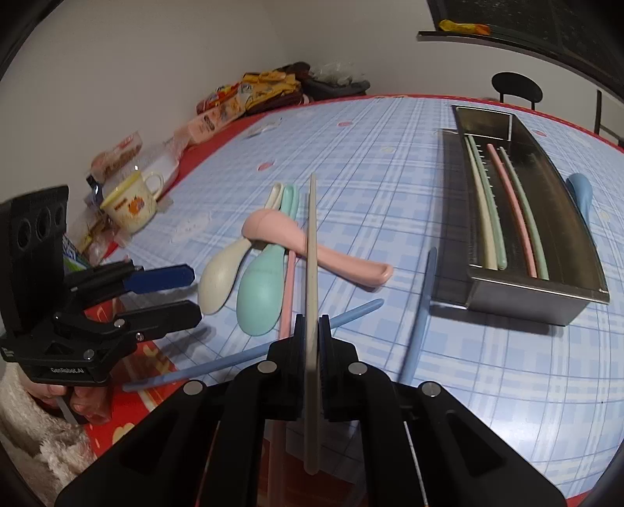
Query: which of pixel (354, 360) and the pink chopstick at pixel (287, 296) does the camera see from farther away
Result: The pink chopstick at pixel (287, 296).
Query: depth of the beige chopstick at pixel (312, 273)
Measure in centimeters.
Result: 15.0 centimeters.
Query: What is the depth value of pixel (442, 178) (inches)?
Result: 7.8 inches.
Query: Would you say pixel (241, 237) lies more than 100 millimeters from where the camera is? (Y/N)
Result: Y.
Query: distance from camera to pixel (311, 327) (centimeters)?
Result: 12.4 centimeters.
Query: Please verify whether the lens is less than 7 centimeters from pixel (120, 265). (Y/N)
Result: N.
